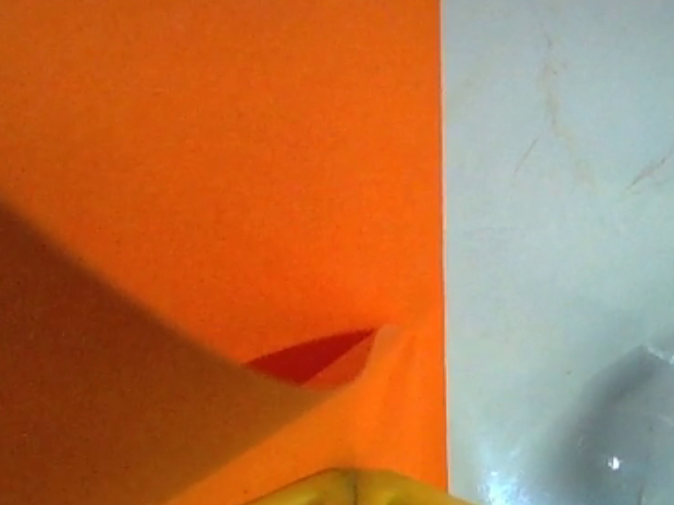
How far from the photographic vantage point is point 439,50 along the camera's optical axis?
81 millimetres

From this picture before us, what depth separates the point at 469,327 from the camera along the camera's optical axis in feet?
0.344

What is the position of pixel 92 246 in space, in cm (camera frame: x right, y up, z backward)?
(-1.9, 0.0, -5.7)

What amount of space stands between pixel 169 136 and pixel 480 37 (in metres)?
0.045

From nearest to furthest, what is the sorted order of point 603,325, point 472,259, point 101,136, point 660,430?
point 101,136 → point 472,259 → point 603,325 → point 660,430

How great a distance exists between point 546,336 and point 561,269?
0.012 meters

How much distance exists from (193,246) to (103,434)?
1.8 centimetres

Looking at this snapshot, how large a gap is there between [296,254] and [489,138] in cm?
3.6

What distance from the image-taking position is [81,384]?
0.060 m

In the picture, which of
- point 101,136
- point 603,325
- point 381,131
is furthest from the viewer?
point 603,325

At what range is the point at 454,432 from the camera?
0.365ft

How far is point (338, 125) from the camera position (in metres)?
0.072

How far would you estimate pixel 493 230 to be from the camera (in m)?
0.101

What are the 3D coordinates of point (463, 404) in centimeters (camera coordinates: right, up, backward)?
(1.9, -2.3, -11.1)

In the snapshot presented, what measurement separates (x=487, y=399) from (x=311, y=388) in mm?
46

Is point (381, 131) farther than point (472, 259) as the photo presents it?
No

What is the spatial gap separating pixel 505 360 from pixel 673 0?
0.222 ft

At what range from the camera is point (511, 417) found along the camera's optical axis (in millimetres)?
124

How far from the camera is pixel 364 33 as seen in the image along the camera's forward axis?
7.2 centimetres

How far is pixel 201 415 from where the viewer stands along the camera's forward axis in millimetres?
70

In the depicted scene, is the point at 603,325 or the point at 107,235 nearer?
the point at 107,235

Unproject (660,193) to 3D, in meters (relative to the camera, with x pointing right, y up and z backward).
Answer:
(0.065, 0.012, -0.143)

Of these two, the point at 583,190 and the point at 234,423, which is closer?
the point at 234,423
